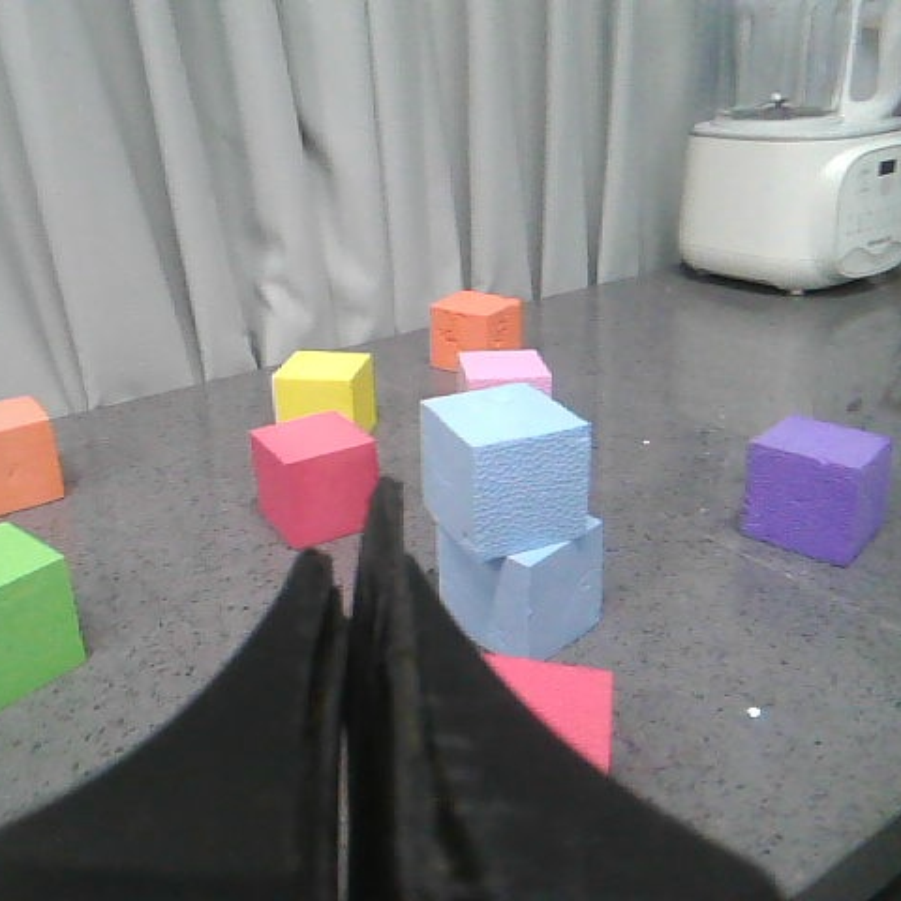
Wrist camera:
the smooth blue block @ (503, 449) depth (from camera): 40.9 cm
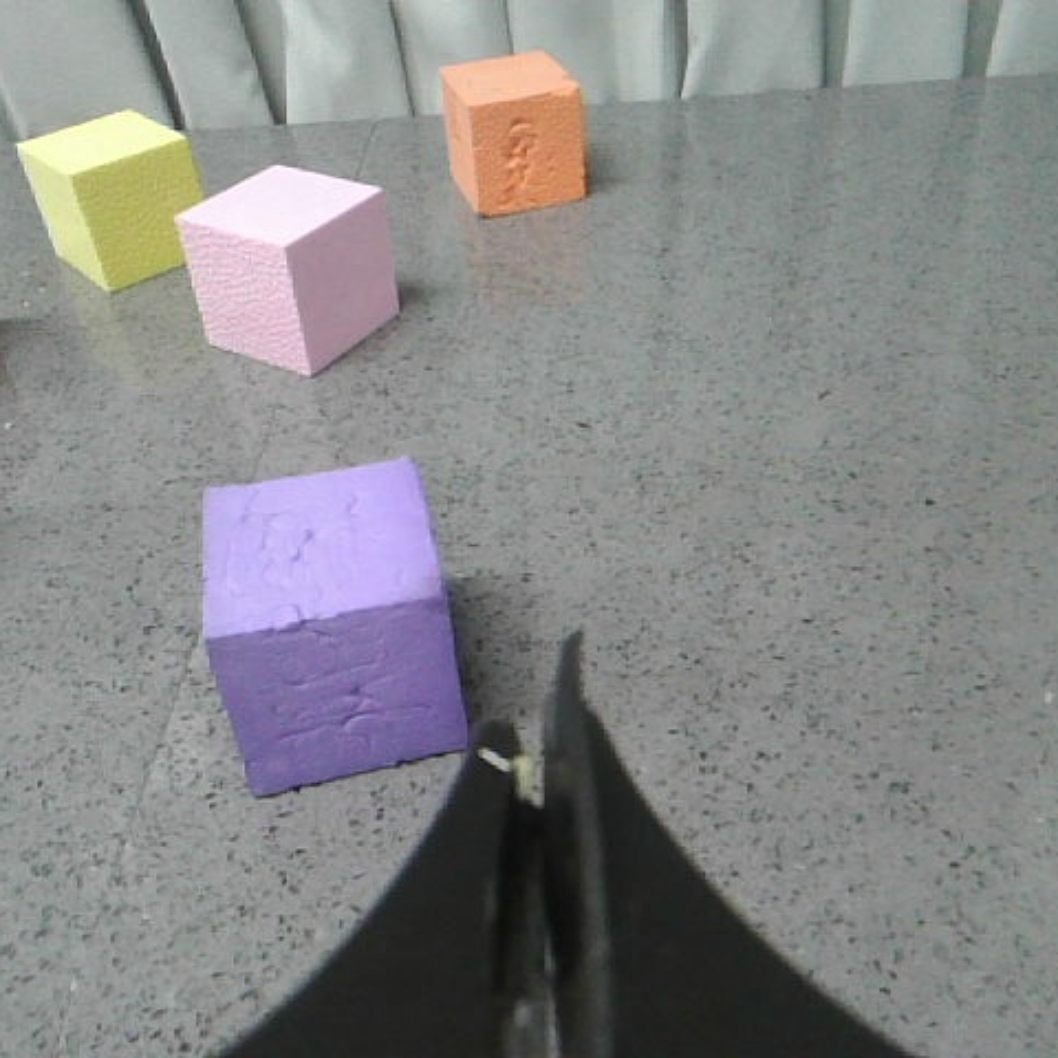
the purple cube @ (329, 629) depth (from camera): 26.0 cm
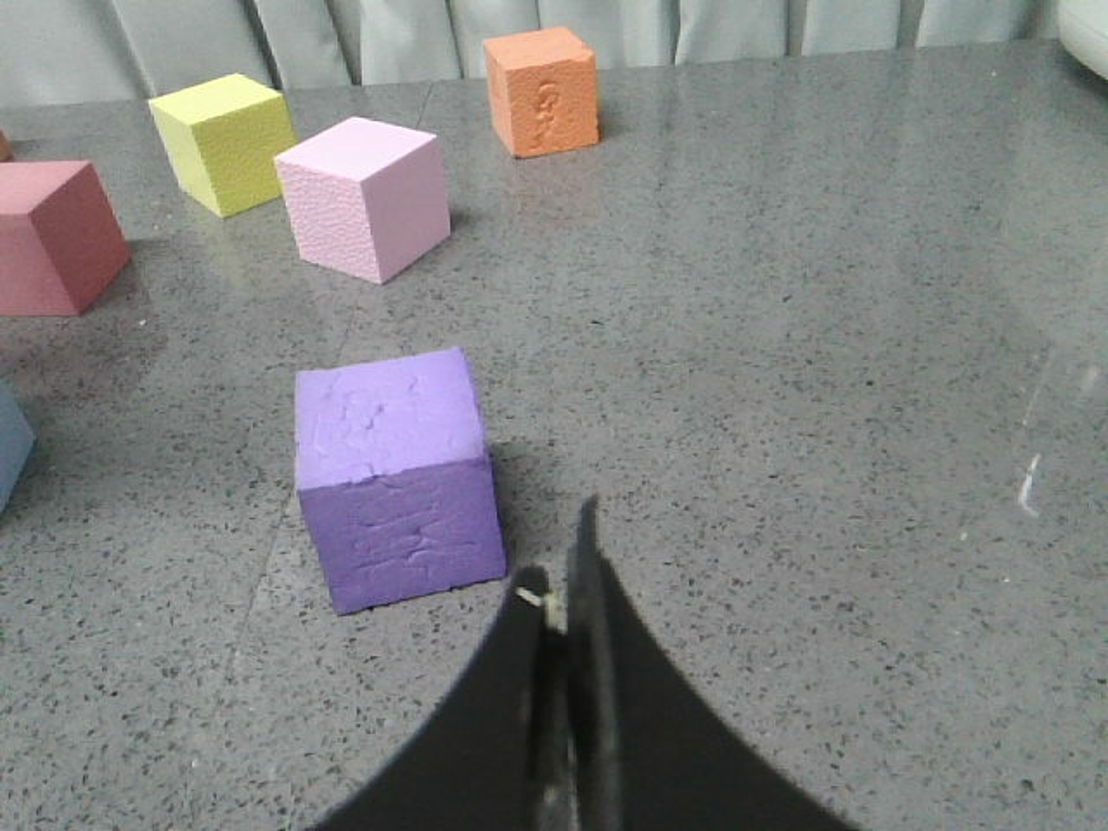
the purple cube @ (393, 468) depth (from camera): 25.8 cm
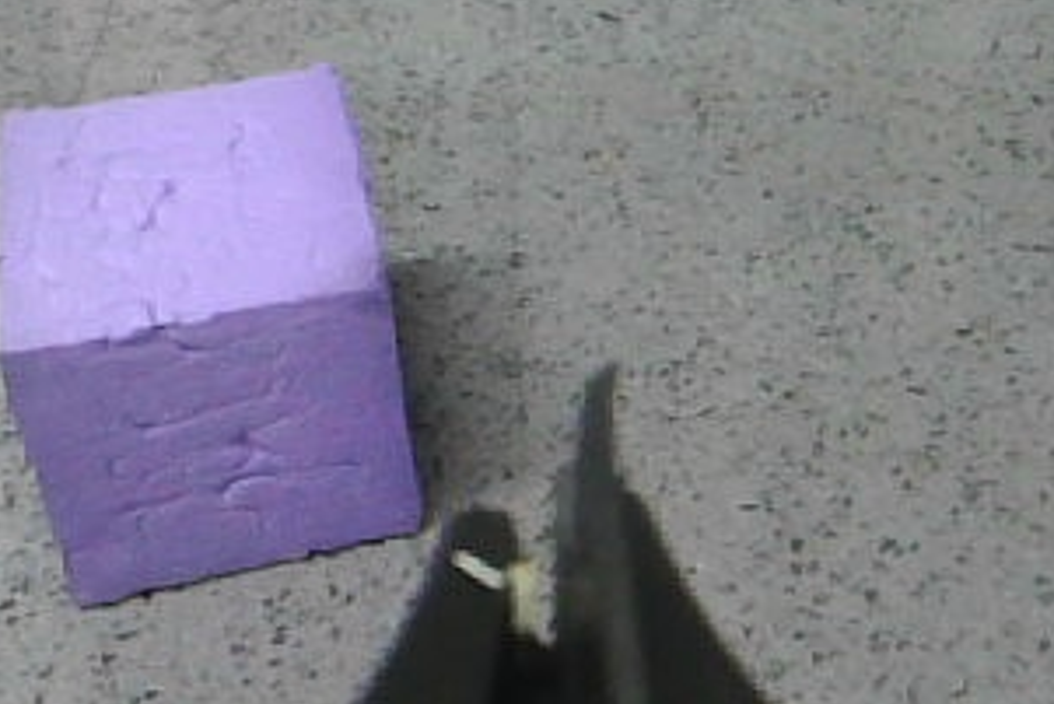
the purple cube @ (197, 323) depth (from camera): 25.7 cm
